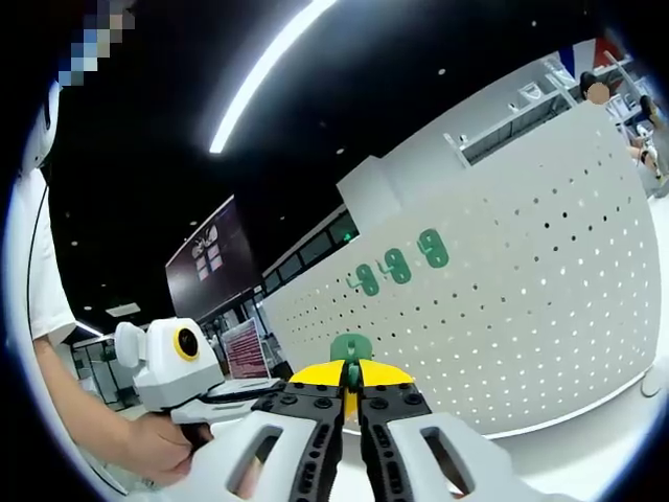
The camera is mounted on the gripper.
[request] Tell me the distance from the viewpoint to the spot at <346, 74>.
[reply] 61in
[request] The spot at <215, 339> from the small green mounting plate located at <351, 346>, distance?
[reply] 172in
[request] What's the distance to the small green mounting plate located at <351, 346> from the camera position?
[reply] 5in
